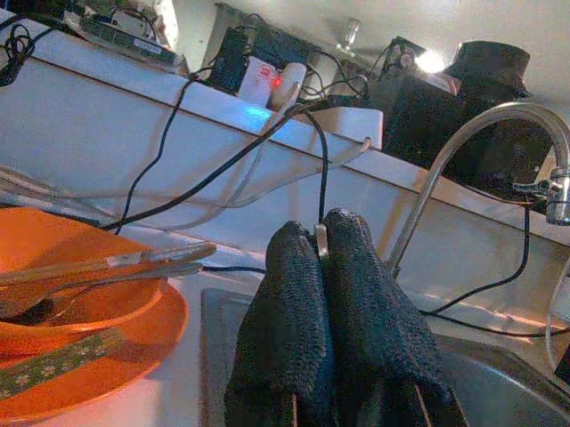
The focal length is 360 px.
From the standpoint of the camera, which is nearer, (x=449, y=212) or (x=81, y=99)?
(x=81, y=99)

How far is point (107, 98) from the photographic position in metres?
0.402

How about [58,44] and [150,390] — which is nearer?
[150,390]

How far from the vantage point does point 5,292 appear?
25.6 centimetres

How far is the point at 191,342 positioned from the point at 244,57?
353mm

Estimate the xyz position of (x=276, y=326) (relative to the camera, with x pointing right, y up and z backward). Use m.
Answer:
(-0.002, -0.019, -0.061)

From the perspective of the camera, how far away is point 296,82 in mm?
445

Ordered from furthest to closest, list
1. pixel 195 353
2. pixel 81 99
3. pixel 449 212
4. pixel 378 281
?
pixel 449 212, pixel 81 99, pixel 195 353, pixel 378 281

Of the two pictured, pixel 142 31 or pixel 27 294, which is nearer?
pixel 27 294

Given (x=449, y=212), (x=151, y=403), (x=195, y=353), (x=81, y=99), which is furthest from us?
(x=449, y=212)

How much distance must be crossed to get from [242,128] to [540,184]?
31.5 cm

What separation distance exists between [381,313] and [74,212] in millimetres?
444

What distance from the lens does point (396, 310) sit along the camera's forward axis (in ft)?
0.207

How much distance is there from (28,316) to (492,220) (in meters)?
0.612

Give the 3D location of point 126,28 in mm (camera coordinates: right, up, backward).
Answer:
(-166, 194, -362)

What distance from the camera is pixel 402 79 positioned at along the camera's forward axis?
0.576 metres

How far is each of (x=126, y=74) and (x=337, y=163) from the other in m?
0.262

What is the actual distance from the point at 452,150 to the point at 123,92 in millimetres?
410

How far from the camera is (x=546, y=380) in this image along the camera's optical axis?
0.541 metres

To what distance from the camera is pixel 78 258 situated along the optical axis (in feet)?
1.051

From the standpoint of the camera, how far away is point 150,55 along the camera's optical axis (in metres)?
0.361

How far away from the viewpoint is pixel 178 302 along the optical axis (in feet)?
1.170

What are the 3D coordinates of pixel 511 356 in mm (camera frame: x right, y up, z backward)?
(362, -225, -578)
